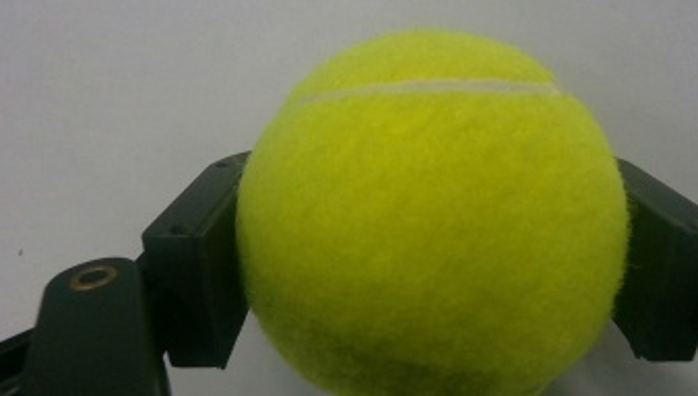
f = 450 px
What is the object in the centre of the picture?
A tennis ball
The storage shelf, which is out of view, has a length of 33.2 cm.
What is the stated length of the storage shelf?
33.2 cm
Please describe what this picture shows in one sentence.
The picture shows a yellow tennis ball positioned between the two dark jaws of a gripper, against a plain, pale surface.
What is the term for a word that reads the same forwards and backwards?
Such a word is called a palindrome.
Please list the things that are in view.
Yellow ball, dark gripper jaws, pale surface
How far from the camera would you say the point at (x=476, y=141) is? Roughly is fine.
6 cm
